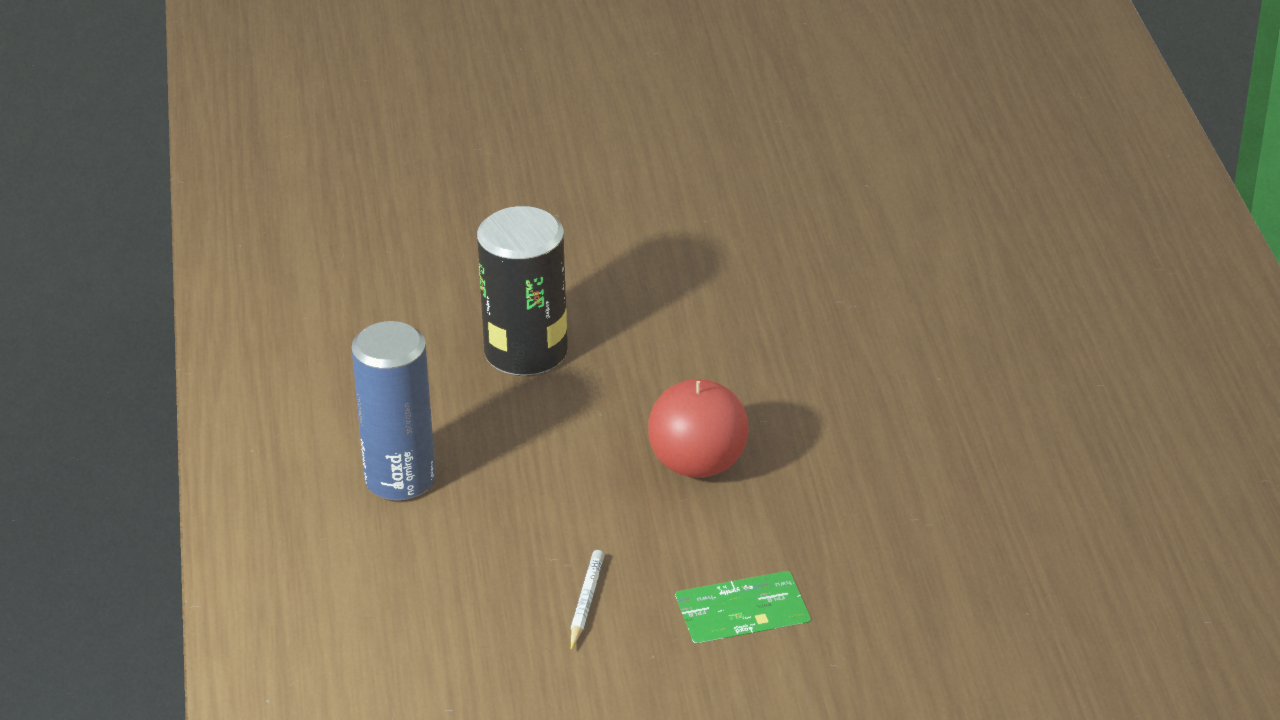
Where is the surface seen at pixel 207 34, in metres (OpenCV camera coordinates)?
(-0.403, -0.303, 2.547)

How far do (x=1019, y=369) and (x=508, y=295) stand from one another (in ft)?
1.331

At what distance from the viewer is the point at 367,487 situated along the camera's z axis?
2.036 meters

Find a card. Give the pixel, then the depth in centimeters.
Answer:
[742, 607], 193.6 centimeters

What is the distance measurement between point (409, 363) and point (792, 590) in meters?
0.318

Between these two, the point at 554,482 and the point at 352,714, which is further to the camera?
the point at 554,482

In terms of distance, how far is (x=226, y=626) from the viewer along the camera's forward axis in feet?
6.326

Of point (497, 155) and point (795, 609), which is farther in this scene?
point (497, 155)

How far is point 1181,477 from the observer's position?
80.35 inches

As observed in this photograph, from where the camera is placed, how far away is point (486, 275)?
2094mm

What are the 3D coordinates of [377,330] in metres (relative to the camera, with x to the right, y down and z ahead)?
(-0.190, -0.021, 1.974)

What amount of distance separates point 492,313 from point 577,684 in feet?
1.166

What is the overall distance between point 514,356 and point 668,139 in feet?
1.165

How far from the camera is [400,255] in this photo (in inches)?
89.42

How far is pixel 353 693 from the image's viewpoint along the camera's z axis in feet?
6.153

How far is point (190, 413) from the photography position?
211.3 centimetres

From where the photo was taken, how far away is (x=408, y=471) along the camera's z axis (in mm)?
2010

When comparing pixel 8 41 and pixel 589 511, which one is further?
pixel 8 41
